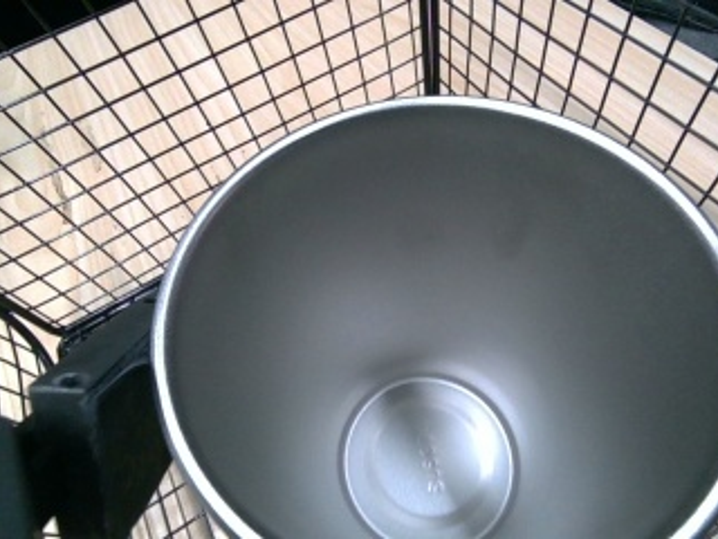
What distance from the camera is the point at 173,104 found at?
307 mm

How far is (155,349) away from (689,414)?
7.0cm

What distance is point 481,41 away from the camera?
293 millimetres

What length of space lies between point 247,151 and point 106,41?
0.179m

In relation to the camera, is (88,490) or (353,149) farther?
(353,149)

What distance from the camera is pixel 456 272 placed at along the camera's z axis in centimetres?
10.9

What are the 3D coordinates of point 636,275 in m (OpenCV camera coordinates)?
(0.044, 0.001, 0.076)

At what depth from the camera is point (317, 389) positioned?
109 mm

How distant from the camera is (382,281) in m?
0.111

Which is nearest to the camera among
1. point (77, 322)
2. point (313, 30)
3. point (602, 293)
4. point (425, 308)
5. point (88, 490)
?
point (88, 490)

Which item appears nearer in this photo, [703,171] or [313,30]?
[703,171]

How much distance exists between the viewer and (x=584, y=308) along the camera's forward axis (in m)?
0.088

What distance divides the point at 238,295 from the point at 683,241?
0.068 m

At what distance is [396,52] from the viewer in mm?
300

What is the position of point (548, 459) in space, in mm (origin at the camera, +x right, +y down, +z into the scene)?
(38, 38, 97)

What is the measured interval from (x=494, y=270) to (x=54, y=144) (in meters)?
0.304

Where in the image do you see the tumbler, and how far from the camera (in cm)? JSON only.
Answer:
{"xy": [458, 326], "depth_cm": 11.9}

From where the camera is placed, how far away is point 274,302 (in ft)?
0.303
